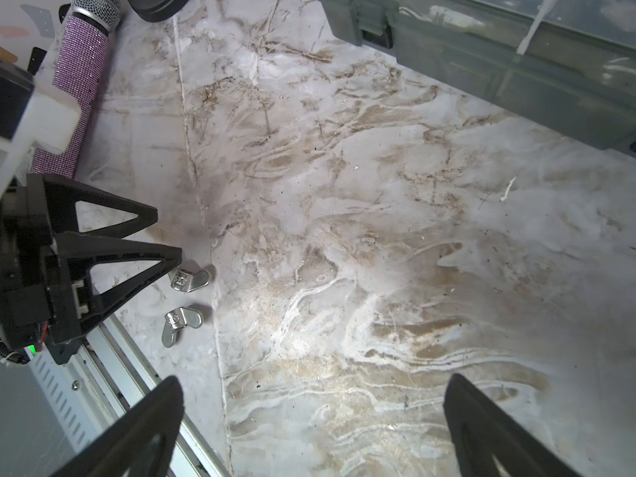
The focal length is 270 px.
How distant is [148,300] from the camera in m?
0.28

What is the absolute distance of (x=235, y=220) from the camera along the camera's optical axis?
25.8 centimetres

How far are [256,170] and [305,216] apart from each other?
0.07m

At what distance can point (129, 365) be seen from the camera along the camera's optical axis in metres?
0.28

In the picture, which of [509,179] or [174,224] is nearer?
[509,179]

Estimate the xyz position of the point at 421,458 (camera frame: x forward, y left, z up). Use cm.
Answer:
(18.9, -7.2, -14.3)

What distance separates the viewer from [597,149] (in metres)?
0.18

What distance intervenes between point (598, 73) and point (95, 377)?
0.51m

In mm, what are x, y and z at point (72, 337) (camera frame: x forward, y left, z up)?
(170, 159, -60)

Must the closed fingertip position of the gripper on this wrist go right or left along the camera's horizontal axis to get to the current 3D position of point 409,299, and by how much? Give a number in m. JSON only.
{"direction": "right", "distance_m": 0.069}

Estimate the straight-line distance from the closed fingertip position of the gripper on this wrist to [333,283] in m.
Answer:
0.13

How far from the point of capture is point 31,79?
13.4 centimetres

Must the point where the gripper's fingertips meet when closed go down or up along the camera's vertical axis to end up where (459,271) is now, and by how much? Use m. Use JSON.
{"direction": "up", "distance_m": 0.028}

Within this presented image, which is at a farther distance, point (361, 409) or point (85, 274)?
point (361, 409)

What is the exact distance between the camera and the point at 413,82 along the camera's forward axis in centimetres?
21.8

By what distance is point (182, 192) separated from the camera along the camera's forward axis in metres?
0.28

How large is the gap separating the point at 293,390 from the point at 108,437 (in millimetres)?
174

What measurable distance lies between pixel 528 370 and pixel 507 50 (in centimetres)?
18.3

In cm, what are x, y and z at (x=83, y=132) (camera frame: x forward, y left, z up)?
(33.8, 30.2, 12.8)

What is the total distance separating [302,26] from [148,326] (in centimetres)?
32.2

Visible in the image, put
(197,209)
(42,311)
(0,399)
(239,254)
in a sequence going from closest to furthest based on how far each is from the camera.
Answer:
(42,311) → (239,254) → (197,209) → (0,399)

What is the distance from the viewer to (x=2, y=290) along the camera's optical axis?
142 millimetres

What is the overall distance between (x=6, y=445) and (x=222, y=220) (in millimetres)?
390

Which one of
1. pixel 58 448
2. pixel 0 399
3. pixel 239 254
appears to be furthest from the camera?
pixel 0 399

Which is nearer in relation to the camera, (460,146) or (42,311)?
(42,311)

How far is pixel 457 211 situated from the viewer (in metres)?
0.20

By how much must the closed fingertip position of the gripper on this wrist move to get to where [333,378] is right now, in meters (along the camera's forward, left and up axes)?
(0.118, -0.013, -0.053)
